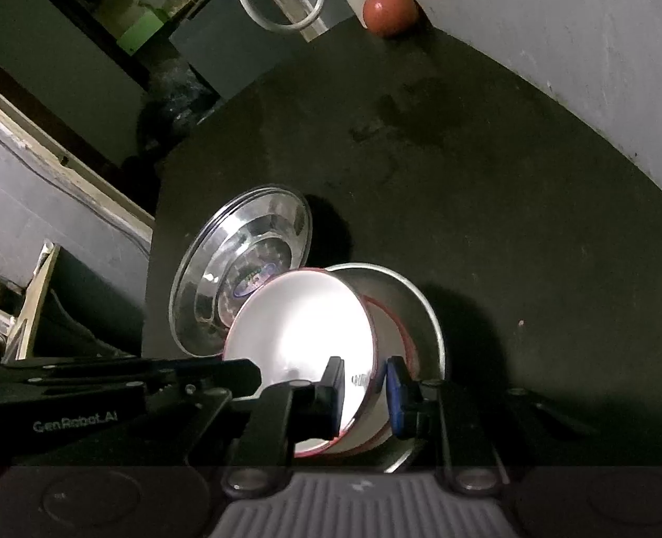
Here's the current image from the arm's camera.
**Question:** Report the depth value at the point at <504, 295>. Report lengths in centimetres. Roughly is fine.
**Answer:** Roughly 21 cm

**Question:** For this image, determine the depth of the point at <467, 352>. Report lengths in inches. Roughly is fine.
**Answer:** Roughly 8 in

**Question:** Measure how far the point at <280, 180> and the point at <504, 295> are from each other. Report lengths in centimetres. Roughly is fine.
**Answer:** Roughly 27 cm

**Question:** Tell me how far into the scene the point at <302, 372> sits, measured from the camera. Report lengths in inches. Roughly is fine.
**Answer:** Roughly 7 in

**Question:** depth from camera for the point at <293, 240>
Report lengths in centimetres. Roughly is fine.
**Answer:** Roughly 31 cm

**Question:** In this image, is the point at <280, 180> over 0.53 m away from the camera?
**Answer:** No

